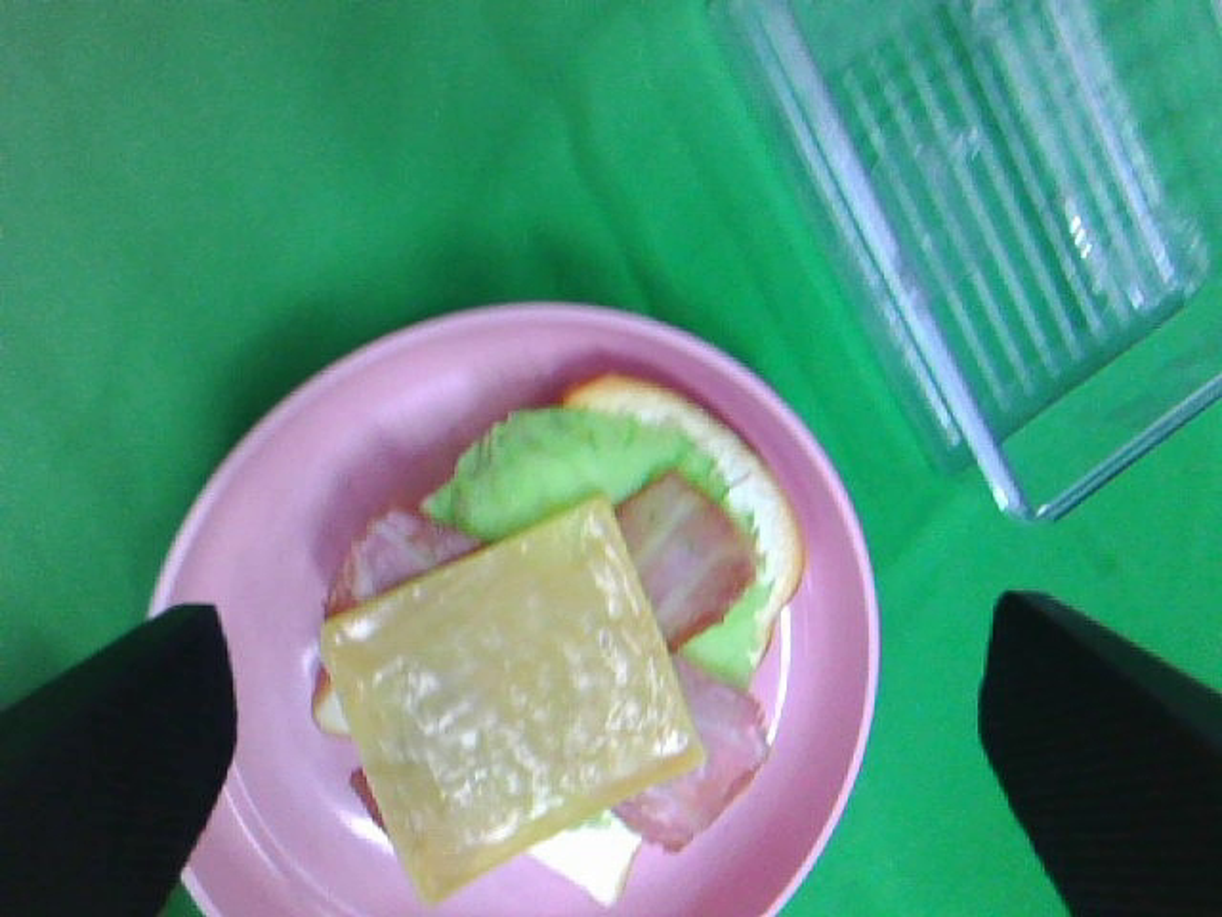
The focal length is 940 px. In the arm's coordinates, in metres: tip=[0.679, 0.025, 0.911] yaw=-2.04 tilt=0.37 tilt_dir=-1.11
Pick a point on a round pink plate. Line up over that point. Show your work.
Round pink plate: pixel (375, 430)
Spot straight below the gripper: (477, 493)
Error right in the picture ≈ -0.027 m
Error up in the picture ≈ 0.016 m
Picture right, in the arm's axes = (cos(yaw), sin(yaw)) = (cos(-2.04), sin(-2.04)) = (-0.452, -0.892)
Picture up, in the arm's axes = (-sin(yaw), cos(yaw)) = (0.892, -0.452)
Move = error right × picture right + error up × picture up = -0.027 × (-0.452, -0.892) + 0.016 × (0.892, -0.452) = (0.026, 0.017) m
Goal = tip + move = (0.679, 0.025) + (0.026, 0.017) = (0.705, 0.042) m
Length of the move = √(0.026² + 0.017²) = 0.031 m
Already lined up (within 0.02 m)? 0.031 ≥ 0.02, so no
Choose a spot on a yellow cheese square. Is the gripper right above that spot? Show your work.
Yellow cheese square: pixel (506, 686)
Spot straight below the gripper: (477, 493)
Error right in the picture ≈ 0.008 m
Error up in the picture ≈ -0.053 m
Picture right, in the arm's axes = (cos(yaw), sin(yaw)) = (cos(-2.04), sin(-2.04)) = (-0.452, -0.892)
Picture up, in the arm's axes = (-sin(yaw), cos(yaw)) = (0.892, -0.452)
Move = error right × picture right + error up × picture up = 0.008 × (-0.452, -0.892) + (-0.053) × (0.892, -0.452) = (-0.051, 0.017) m
Goal = tip + move = (0.679, 0.025) + (-0.051, 0.017) = (0.628, 0.042) m
Length of the move = √((-0.051)² + 0.017²) = 0.054 m
Lined up (within 0.02 m)? 0.054 ≥ 0.02, so no
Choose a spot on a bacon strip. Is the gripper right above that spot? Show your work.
Bacon strip: pixel (680, 807)
Spot straight below the gripper: (477, 493)
Error right in the picture ≈ 0.060 m
Error up in the picture ≈ -0.091 m
Picture right, in the arm's axes = (cos(yaw), sin(yaw)) = (cos(-2.04), sin(-2.04)) = (-0.452, -0.892)
Picture up, in the arm's axes = (-sin(yaw), cos(yaw)) = (0.892, -0.452)
Move = error right × picture right + error up × picture up = 0.060 × (-0.452, -0.892) + (-0.091) × (0.892, -0.452) = (-0.108, -0.012) m
Goal = tip + move = (0.679, 0.025) + (-0.108, -0.012) = (0.571, 0.013) m
Length of the move = √((-0.108)² + (-0.012)²) = 0.109 m
Lined up (within 0.02 m)? 0.109 ≥ 0.02, so no
